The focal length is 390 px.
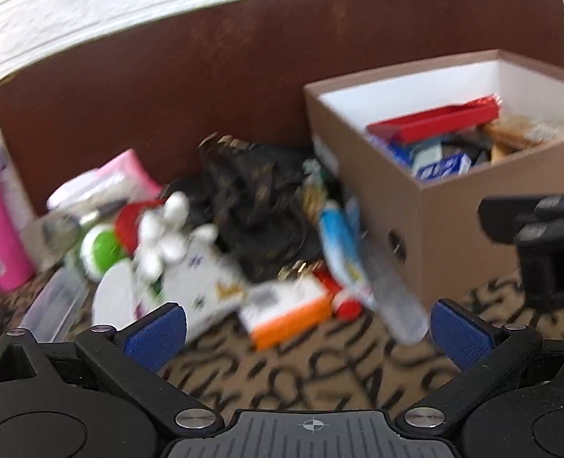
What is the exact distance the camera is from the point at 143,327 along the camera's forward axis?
0.11 meters

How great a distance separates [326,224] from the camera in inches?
13.64

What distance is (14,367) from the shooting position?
7.9cm

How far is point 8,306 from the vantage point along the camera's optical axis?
1.227ft

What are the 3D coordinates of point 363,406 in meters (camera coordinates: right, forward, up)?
(0.050, 0.226, -0.114)

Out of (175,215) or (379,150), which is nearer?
(379,150)

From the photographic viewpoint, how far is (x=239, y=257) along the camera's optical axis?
0.32 m

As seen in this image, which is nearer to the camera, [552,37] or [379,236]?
[379,236]

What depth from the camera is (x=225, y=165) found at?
1.221 ft

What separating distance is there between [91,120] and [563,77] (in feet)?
1.88

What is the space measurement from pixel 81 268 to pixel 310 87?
324 mm

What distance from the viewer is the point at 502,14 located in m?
0.43

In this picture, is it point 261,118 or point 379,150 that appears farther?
point 261,118

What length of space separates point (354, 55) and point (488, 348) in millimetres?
423

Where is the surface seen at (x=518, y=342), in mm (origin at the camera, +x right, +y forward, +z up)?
(59, 82, -29)

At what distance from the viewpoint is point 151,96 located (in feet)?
1.37

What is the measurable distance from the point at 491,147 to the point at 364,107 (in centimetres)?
16.2
